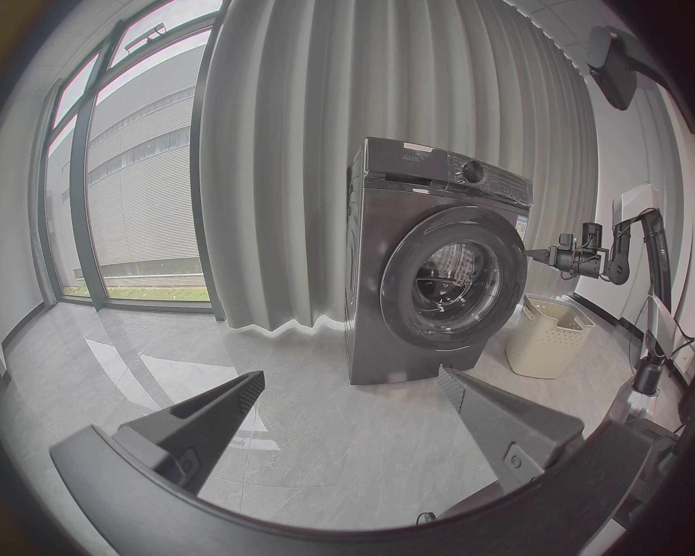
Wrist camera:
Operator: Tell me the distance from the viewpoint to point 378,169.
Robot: about 39.0 cm
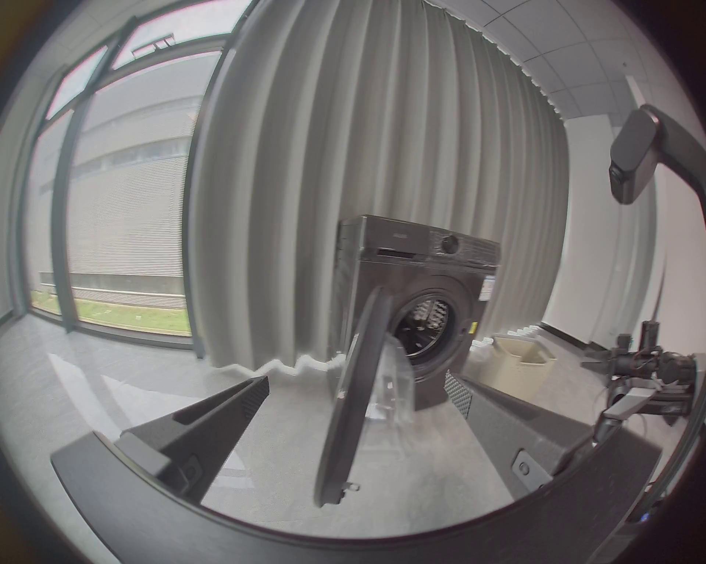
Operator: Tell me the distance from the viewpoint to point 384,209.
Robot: about 92.2 cm
